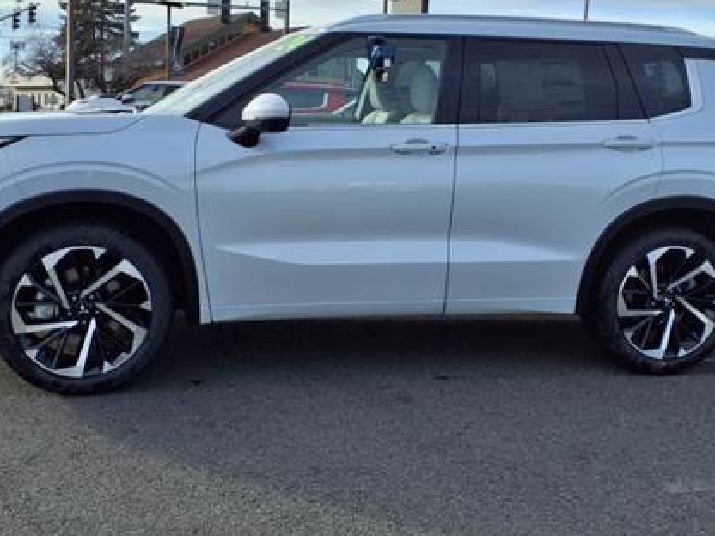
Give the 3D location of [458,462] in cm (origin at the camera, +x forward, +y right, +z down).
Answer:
(413, 41, 79)

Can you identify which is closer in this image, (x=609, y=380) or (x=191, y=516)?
(x=191, y=516)

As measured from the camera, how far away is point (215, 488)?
3821mm

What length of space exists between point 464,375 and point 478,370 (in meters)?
0.14

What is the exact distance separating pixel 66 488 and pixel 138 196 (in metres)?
1.45

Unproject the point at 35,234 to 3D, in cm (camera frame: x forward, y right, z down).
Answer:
(467, -151, -16)

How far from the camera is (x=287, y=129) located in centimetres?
477

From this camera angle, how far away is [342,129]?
486 cm

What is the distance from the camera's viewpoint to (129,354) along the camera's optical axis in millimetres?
4789

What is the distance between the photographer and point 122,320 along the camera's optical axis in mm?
4745

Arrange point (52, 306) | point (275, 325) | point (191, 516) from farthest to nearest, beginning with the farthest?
1. point (275, 325)
2. point (52, 306)
3. point (191, 516)

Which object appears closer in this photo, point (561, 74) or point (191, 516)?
point (191, 516)

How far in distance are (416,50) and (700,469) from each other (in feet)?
7.93

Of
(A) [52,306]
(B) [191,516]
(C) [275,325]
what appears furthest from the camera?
(C) [275,325]

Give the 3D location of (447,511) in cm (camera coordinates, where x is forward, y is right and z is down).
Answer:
(367, 33, 88)

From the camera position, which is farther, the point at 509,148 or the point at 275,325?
the point at 275,325

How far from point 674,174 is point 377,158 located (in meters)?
1.62

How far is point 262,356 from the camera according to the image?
560 cm

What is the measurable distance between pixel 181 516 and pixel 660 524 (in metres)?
1.70

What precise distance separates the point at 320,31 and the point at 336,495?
236 cm

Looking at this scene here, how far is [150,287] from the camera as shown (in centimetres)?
474

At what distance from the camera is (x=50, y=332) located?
15.4 feet

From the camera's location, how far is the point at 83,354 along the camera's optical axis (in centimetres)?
473
